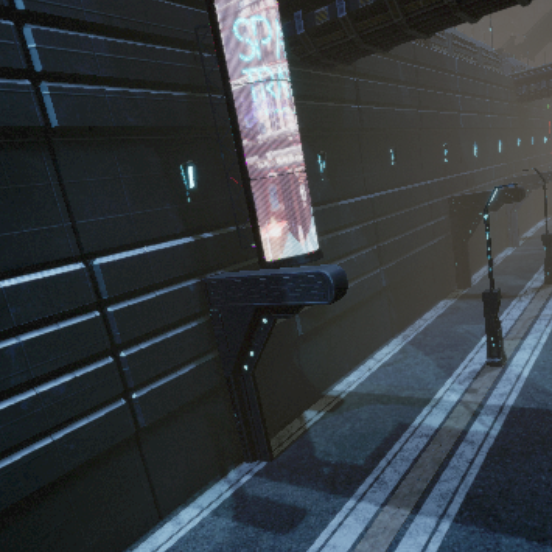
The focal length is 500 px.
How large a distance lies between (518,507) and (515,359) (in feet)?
25.8

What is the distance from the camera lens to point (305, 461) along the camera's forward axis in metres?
12.1

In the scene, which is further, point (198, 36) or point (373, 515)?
point (198, 36)

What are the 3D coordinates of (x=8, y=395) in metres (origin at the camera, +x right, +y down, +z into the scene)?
(-4.54, 2.09, 8.66)

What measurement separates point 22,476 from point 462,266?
2316cm

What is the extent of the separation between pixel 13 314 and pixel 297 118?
10.1 metres

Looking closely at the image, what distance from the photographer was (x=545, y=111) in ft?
159

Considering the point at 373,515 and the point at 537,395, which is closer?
the point at 373,515

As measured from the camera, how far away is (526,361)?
15.4 metres

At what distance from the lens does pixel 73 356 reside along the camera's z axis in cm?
940

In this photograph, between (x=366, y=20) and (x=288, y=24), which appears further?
(x=288, y=24)

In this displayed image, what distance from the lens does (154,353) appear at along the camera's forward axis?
35.4 ft

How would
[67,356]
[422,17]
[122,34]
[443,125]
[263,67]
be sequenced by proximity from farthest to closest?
[443,125] > [263,67] > [422,17] > [122,34] > [67,356]

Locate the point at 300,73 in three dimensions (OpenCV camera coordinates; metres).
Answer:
(0.81, -5.99, 15.79)

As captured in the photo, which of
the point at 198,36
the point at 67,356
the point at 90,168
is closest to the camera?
the point at 67,356

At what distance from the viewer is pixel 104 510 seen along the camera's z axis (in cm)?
980

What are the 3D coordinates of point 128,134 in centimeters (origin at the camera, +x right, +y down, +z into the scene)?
(-303, -287, 1102)

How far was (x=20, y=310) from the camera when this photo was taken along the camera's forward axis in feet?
28.7

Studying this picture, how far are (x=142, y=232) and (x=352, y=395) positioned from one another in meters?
8.39

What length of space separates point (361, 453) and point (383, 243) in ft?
32.6

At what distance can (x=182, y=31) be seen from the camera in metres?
12.1

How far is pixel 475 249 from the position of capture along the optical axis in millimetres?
30034

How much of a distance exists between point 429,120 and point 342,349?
42.7ft
